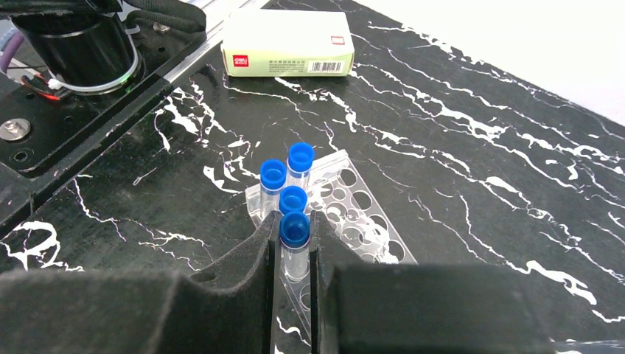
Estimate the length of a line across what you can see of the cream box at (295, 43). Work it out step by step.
Actual span ≈ 11.2 cm
Edge pixels: (222, 43), (352, 43)
Apparent span = 352 − 222 = 130 px
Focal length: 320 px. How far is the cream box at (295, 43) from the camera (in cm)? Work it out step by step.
Depth = focal length × actual span ÷ apparent span = 320 × 11.2 ÷ 130 = 27.6 cm
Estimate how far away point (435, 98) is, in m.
0.311
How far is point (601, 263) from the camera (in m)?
0.246
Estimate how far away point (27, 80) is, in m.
0.254
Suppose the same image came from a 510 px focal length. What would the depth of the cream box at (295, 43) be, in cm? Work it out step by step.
Depth = focal length × actual span ÷ apparent span = 510 × 11.2 ÷ 130 = 43.9 cm
